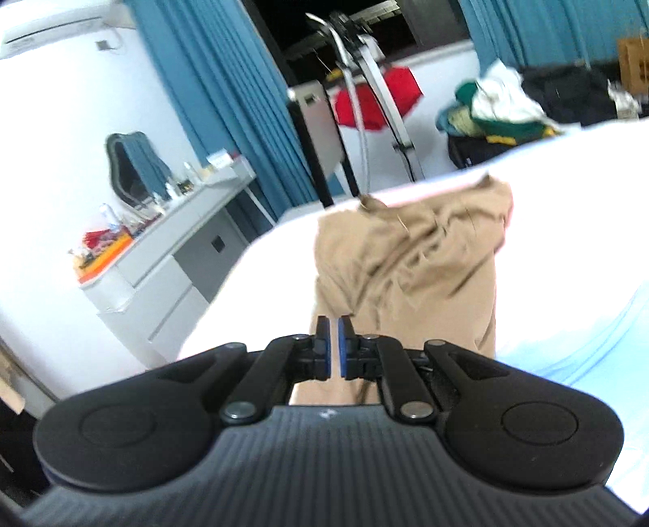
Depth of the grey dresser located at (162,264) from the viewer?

1127 mm

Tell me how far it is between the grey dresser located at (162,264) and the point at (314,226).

884 mm

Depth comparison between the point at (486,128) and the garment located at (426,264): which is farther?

the point at (486,128)

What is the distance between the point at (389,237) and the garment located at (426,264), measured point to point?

59 mm

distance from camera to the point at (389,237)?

347 mm

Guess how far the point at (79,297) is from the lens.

1023 mm

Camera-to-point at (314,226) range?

561 mm

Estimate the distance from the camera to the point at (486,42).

1042 mm

